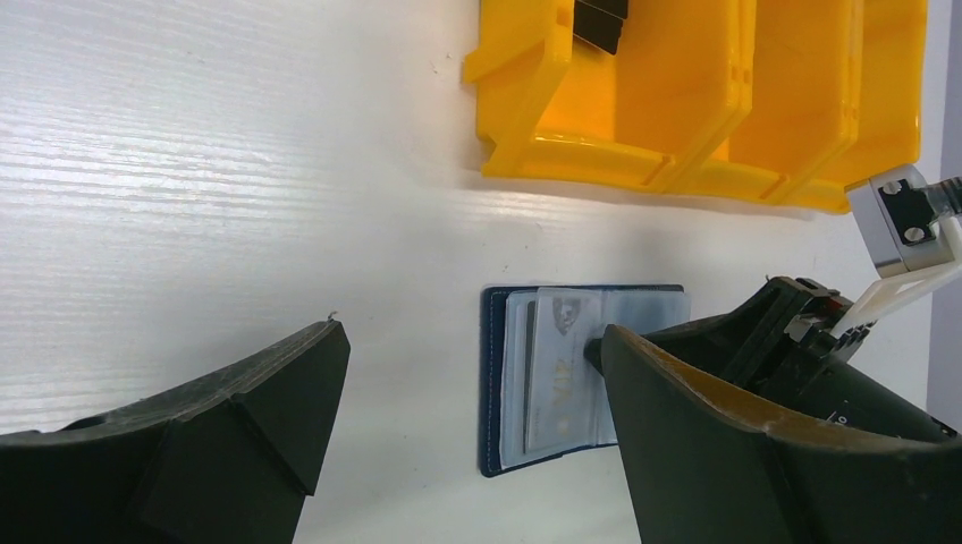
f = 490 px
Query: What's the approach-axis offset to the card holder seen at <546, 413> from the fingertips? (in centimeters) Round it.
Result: 4
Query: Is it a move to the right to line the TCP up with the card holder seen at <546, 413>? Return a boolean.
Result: True
